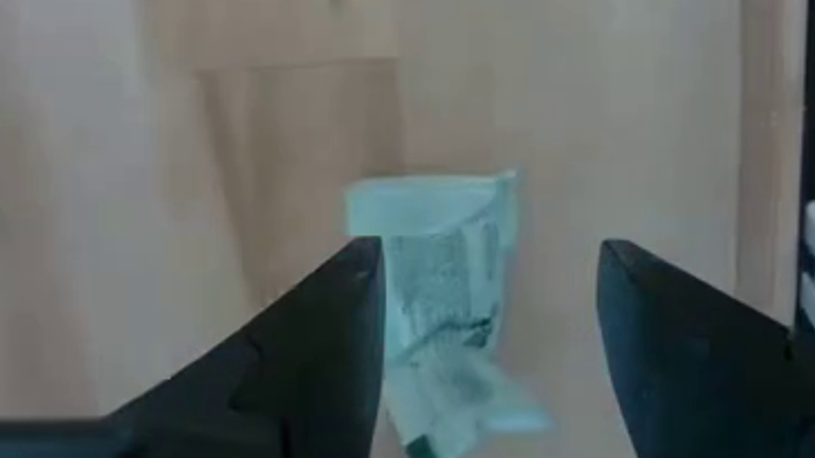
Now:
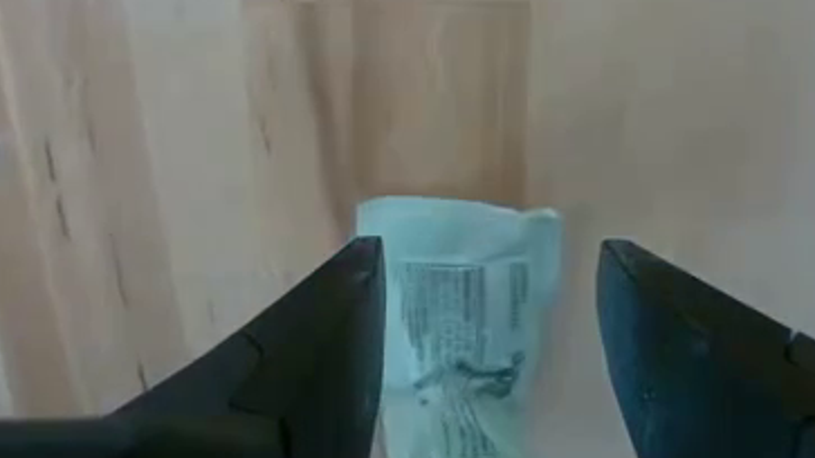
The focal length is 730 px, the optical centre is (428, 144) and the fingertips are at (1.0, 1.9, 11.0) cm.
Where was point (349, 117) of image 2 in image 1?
[251, 171]
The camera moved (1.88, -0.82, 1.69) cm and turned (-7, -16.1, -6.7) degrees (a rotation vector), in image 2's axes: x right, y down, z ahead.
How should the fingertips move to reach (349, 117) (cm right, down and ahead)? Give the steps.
In image 1: (251, 171)
Lens distortion: small
Without the rotation = (251, 171) rotated by (7, 16.1, 6.7) degrees = (462, 73)
Shift in x = 462 - 349 = 113 px
Pixels from centre = 462 - 428 = 34 px
Depth = (focal length * move right - pixels from centre * move ahead) / shift = (730 * 1.88 - 34 * 1.69) / 113 = (1372.4 - 57.46) / 113 = 1314.94 / 113 = 11.6 cm
Right of the camera = (x - centre x) * depth / focal length = (349 - 428) * 11.6 / 730 = -1.3 cm
Down from the camera = (y - centre y) * depth / focal length = (117 - 144) * 11.6 / 730 = -0.4 cm
From the fingertips = (right, down, depth) - fingertips = (-1.3, -0.4, 11.6) - (1.0, 1.9, 11.0) = (-2.3, -2.3, 0.6) cm
Between the fingers? no
